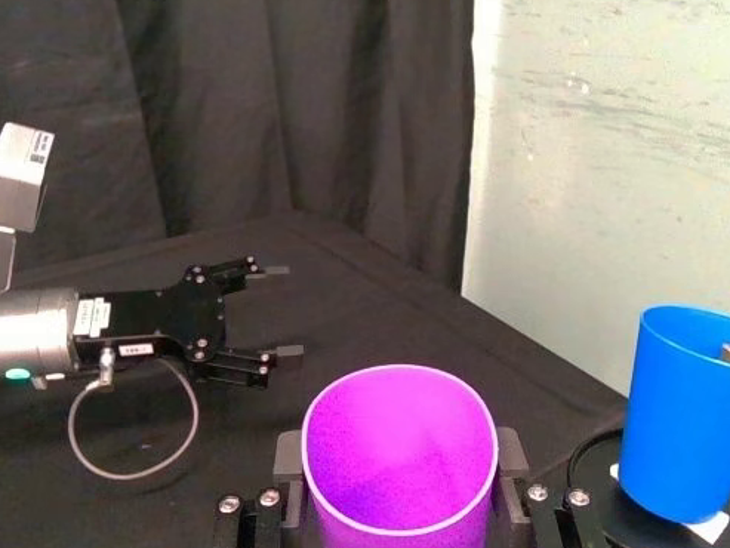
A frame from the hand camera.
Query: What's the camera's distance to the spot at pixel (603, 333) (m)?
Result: That's 0.872 metres.
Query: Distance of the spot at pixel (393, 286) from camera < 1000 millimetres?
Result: Yep
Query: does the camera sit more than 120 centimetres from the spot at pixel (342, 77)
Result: Nope
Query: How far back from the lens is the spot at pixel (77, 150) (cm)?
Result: It's 73.2 centimetres away.
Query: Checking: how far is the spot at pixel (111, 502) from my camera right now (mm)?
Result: 405 millimetres or so.
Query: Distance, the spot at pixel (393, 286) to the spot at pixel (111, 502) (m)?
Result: approx 0.379 metres
